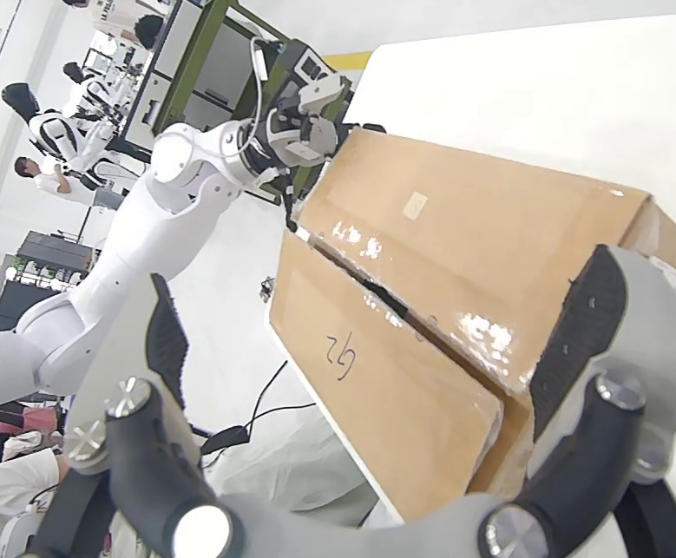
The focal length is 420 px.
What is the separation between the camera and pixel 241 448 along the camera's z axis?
36.31 inches

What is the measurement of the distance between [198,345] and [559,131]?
8.990 feet

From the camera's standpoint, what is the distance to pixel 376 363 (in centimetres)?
31.7

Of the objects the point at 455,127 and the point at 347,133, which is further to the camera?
the point at 455,127

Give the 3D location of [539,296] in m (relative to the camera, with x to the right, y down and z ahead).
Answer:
(0.099, 0.009, 0.198)

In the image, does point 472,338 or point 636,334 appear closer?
point 636,334

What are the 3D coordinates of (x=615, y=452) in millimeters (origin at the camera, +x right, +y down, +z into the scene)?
(42, 27, 60)

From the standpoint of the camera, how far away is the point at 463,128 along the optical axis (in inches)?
20.70

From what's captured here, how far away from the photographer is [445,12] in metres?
1.58

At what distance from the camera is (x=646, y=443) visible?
6.8cm

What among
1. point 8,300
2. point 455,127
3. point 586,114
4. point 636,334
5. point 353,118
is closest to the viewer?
point 636,334

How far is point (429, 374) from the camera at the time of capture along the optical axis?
0.24m

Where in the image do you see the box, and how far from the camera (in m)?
(446,263), 0.263 m

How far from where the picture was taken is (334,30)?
94.21 inches

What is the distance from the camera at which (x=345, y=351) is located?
0.36 m

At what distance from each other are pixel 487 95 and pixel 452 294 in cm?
37.8

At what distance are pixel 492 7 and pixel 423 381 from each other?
160.9 centimetres

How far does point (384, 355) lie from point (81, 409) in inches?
9.26
